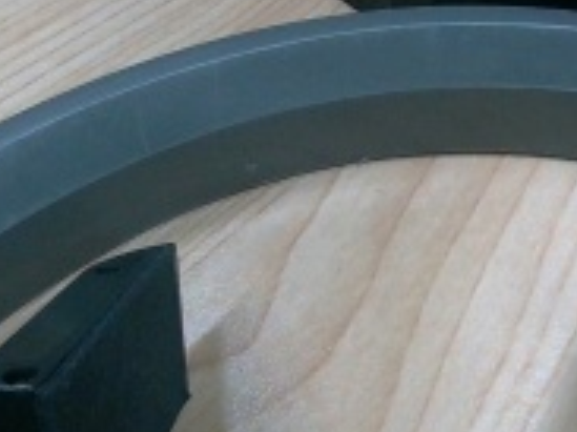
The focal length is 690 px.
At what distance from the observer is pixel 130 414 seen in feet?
0.244

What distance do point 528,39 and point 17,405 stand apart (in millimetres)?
88

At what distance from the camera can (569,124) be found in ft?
0.374

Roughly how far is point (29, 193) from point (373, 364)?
5.5 centimetres

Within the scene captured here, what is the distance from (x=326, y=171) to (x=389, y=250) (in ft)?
0.063

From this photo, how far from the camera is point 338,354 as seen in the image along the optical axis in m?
0.105

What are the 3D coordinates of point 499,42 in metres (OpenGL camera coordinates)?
(0.033, 0.027, -0.107)

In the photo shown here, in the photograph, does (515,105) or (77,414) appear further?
(515,105)

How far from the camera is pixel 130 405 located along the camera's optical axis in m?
0.075

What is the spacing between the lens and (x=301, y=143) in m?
0.115

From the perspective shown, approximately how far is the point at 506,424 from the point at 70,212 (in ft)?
0.233

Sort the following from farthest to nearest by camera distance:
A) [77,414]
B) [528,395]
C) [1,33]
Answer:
[1,33], [528,395], [77,414]

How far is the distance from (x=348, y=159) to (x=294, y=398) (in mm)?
44

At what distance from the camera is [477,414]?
0.098 metres

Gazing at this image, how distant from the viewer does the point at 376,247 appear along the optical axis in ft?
0.376

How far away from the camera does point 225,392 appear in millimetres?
102

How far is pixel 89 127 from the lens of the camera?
0.333ft

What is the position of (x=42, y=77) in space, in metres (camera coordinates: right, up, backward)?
(-0.046, 0.026, -0.139)

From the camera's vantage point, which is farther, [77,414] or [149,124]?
[149,124]

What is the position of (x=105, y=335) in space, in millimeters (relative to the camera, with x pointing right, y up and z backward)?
(-18, -12, -69)

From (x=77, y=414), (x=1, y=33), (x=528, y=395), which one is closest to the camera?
(x=77, y=414)

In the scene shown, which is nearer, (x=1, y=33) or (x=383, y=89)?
(x=383, y=89)

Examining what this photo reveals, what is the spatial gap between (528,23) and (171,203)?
2.50 inches
